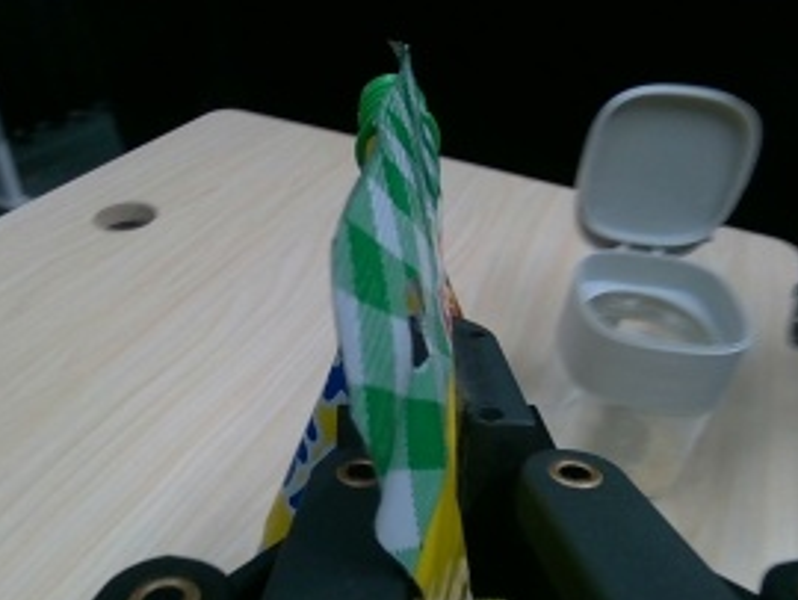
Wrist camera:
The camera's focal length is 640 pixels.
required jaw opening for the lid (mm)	76
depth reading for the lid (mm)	303
